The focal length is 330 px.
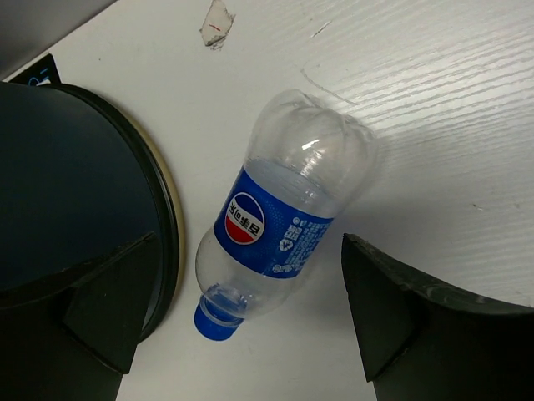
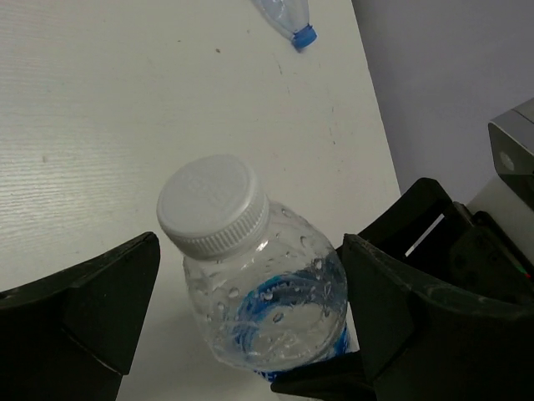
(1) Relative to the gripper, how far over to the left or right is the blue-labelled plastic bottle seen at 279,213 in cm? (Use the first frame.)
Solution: 1.4 cm to the right.
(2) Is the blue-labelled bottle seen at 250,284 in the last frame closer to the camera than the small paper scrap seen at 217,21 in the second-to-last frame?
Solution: Yes.
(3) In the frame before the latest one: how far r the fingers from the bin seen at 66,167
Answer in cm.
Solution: 11.1 cm.
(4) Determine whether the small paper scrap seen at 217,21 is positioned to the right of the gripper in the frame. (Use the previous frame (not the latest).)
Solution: No.
